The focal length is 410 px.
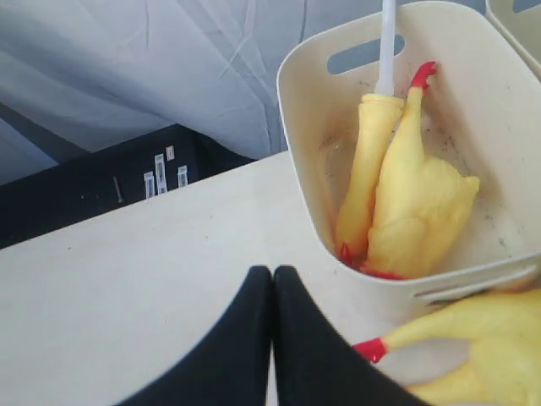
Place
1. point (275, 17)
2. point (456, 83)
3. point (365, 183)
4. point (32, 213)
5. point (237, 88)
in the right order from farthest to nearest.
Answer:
1. point (32, 213)
2. point (237, 88)
3. point (275, 17)
4. point (456, 83)
5. point (365, 183)

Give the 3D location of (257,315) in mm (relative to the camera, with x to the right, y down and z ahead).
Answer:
(-3, 27, 87)

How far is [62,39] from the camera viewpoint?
533 millimetres

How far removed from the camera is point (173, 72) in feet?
1.91

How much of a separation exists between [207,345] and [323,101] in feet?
1.26

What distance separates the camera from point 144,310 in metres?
0.44

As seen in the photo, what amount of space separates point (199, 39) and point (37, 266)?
1.126ft

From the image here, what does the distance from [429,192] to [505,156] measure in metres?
0.08

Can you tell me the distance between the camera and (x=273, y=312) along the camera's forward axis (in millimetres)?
93

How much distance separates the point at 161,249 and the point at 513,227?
1.177 ft

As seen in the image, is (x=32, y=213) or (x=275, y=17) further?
(x=32, y=213)

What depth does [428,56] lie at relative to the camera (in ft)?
1.34

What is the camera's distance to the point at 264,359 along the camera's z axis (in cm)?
7.4

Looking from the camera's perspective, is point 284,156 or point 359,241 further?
point 284,156

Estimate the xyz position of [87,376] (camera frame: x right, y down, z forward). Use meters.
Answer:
(-0.181, 0.191, 0.417)

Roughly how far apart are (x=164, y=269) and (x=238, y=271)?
8.8 centimetres

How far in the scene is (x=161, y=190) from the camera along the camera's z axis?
2.613ft

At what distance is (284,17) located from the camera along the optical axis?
0.52 m

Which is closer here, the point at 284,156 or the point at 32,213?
the point at 284,156

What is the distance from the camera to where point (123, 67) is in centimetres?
57.5

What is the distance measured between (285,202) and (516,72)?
0.25 m

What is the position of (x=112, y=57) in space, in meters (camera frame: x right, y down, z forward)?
(-0.208, -0.168, 0.556)

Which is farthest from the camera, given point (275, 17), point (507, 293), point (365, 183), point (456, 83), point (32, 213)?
point (32, 213)
